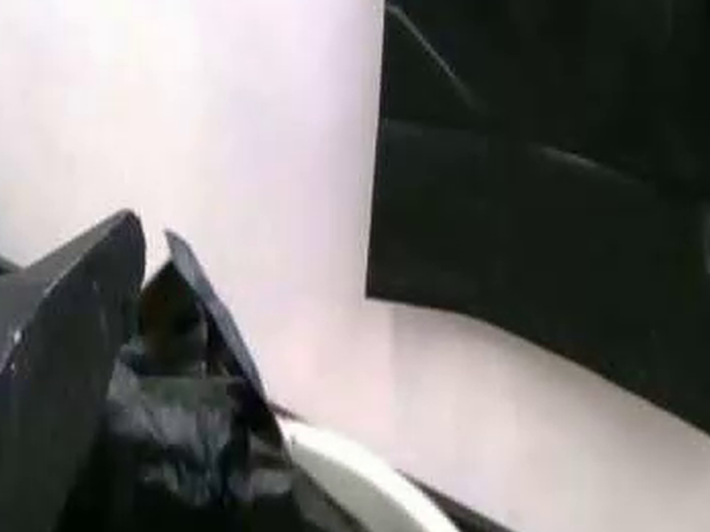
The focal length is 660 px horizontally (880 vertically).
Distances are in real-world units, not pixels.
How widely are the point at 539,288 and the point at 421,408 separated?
6.46 inches

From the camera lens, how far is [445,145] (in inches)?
18.93

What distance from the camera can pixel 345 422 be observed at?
0.647 meters

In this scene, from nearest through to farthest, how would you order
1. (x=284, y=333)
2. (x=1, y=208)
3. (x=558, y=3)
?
(x=558, y=3) → (x=284, y=333) → (x=1, y=208)

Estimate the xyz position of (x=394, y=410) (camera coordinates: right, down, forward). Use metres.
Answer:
(0.037, 0.099, 0.617)

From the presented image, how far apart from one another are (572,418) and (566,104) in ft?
0.668

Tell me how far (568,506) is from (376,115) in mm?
294

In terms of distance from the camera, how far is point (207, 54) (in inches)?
23.26

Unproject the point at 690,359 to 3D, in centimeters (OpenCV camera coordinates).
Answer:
(22.4, 4.6, 44.4)

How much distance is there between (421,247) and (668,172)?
18.0 cm

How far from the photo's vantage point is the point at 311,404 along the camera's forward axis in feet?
2.170

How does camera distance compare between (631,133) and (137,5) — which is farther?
(137,5)

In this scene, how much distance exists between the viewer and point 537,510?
0.580 metres

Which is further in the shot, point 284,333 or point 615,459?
point 284,333

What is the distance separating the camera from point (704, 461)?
50.0 centimetres

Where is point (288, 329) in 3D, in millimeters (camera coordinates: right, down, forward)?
(-64, 45, 645)

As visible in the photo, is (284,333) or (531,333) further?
(284,333)

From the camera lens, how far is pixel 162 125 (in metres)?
0.639

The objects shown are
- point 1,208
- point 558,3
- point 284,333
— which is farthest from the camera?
point 1,208

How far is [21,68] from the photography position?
0.702m

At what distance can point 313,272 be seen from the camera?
612mm

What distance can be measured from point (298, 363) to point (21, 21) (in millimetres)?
397

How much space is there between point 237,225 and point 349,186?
129mm
